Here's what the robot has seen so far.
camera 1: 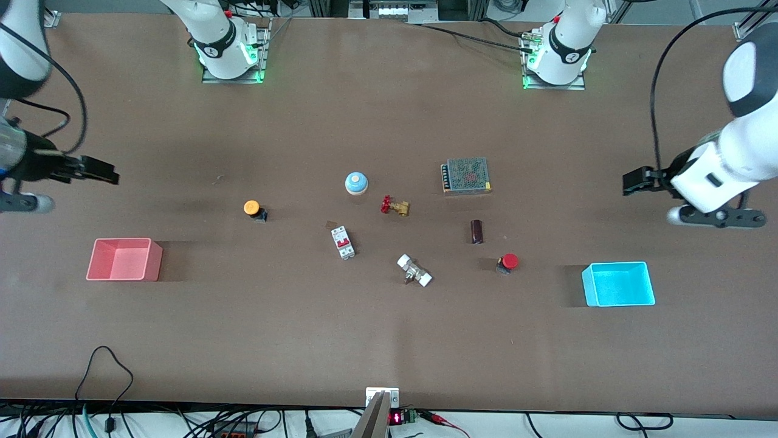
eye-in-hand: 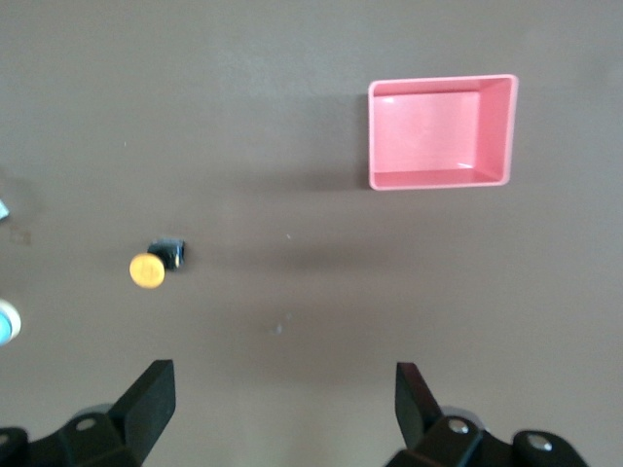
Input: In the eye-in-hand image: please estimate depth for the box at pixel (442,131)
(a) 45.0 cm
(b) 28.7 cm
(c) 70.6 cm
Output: (a) 45.0 cm
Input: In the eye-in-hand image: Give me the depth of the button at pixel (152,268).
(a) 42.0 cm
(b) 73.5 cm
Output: (a) 42.0 cm
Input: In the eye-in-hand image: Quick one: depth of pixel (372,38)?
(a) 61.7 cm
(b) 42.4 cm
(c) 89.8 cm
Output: (b) 42.4 cm
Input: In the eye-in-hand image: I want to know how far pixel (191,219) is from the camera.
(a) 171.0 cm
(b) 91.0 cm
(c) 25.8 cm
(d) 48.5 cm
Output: (d) 48.5 cm
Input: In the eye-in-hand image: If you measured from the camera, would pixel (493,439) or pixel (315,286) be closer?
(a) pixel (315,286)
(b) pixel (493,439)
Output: (b) pixel (493,439)
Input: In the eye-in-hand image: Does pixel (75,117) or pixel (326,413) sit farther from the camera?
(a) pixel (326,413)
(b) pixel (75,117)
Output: (a) pixel (326,413)
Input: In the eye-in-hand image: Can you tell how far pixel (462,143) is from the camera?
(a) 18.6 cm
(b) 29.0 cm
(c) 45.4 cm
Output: (c) 45.4 cm
